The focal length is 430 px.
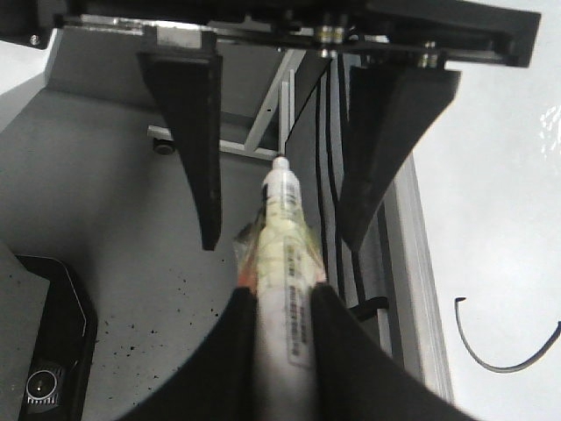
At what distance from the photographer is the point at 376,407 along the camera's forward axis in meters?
0.063

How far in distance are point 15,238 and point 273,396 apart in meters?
1.102

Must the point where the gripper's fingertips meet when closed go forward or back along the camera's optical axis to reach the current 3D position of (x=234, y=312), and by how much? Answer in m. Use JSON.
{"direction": "back", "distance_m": 0.021}

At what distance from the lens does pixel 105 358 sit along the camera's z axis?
939mm

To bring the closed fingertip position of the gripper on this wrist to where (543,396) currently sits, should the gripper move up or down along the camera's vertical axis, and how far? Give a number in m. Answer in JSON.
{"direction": "down", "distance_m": 0.083}

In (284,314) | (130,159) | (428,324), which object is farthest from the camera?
(130,159)

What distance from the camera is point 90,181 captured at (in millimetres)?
1116

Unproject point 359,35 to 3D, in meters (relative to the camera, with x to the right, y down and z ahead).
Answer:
(0.025, -0.054, 0.140)

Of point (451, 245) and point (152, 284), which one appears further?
point (152, 284)

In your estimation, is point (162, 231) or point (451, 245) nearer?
point (451, 245)

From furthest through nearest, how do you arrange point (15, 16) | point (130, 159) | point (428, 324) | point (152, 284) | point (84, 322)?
point (130, 159)
point (152, 284)
point (84, 322)
point (15, 16)
point (428, 324)

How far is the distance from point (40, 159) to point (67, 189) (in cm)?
10.8

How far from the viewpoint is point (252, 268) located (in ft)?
0.396

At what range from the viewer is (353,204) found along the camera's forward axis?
0.506 feet

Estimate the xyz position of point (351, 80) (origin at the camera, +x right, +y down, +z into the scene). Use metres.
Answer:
(0.026, -0.046, 0.162)

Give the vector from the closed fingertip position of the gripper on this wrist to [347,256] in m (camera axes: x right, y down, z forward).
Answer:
(0.073, 0.032, 0.380)

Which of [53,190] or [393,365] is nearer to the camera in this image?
[393,365]

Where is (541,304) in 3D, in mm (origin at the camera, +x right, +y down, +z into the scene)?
(162, 65, 273)

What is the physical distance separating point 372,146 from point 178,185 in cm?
108.6

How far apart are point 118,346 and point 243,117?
25.03 inches

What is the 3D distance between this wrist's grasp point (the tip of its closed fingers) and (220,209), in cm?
4.8

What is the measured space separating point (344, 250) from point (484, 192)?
211mm

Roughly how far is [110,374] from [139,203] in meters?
0.415

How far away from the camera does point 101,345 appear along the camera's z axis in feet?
3.111

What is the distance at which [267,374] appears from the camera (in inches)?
3.39

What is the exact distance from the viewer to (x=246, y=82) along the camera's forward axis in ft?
3.446

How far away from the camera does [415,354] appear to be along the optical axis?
315mm
